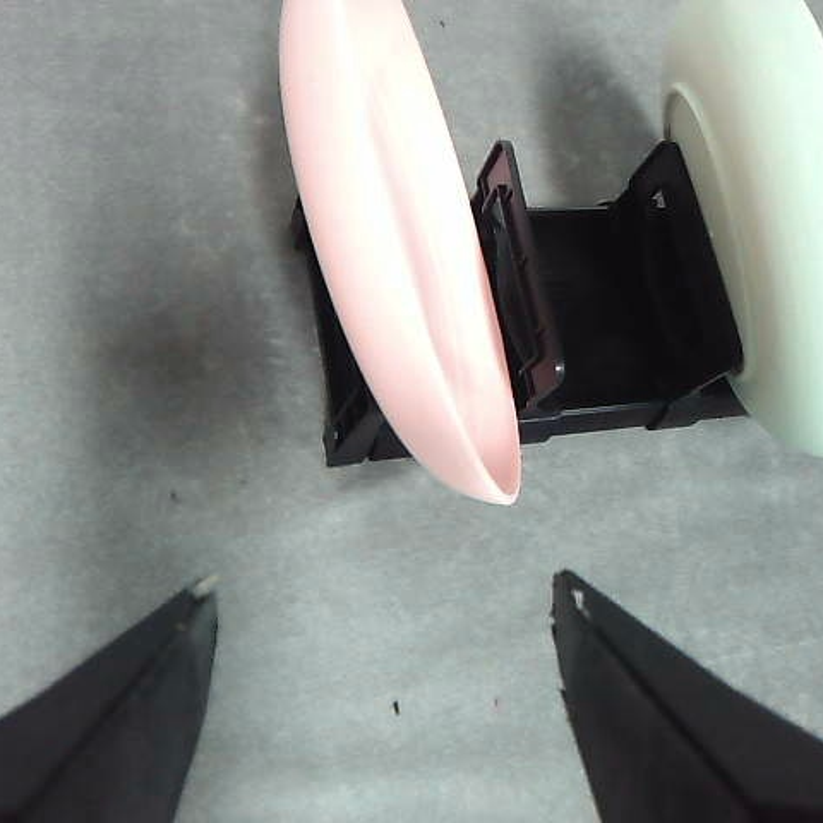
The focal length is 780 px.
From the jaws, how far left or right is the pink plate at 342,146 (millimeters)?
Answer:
left: 11
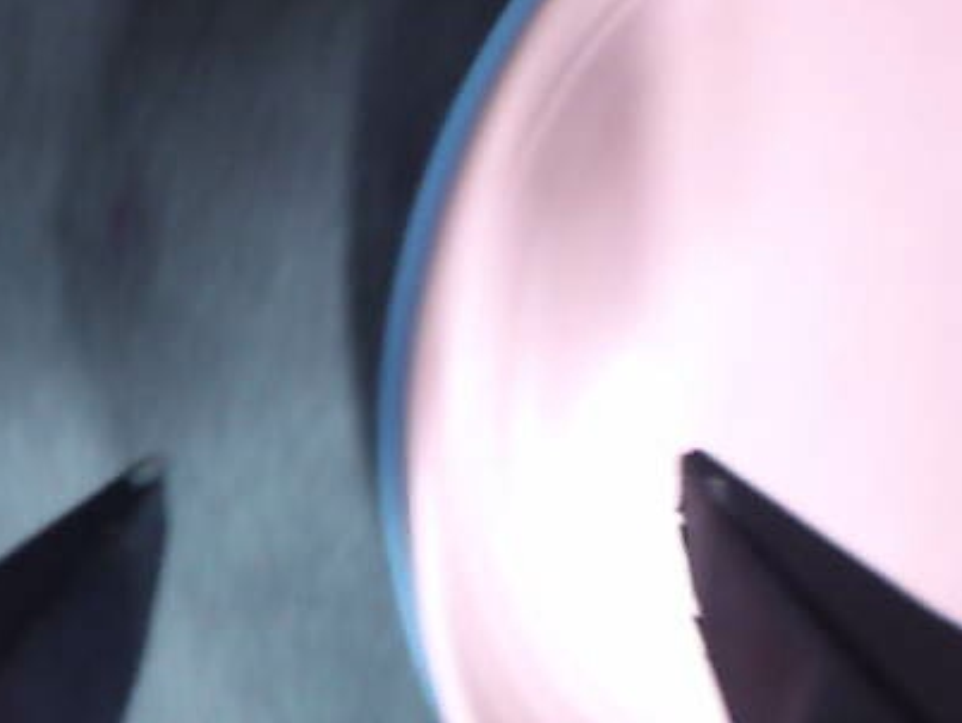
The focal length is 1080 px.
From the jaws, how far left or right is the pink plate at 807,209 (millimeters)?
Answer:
right: 68
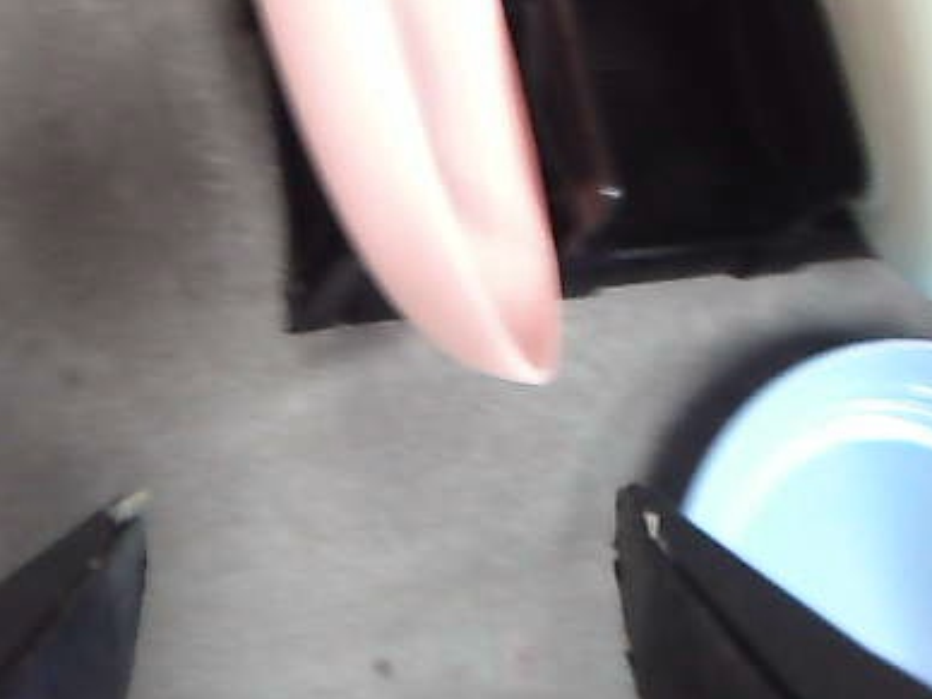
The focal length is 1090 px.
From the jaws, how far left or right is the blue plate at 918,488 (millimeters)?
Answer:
right: 181
